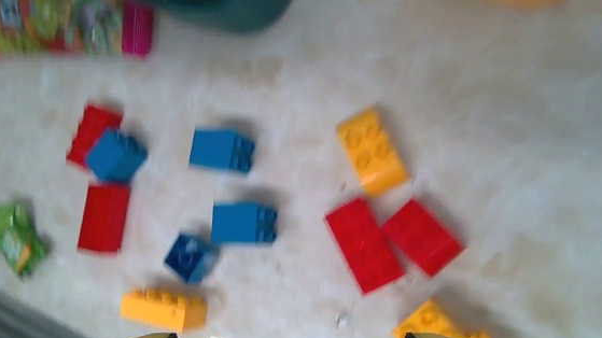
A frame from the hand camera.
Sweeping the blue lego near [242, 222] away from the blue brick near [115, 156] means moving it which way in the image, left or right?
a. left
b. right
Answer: b
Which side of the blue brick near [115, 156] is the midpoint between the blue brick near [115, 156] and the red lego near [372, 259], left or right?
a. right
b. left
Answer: a
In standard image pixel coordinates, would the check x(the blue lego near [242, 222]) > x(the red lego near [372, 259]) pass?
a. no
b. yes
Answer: a
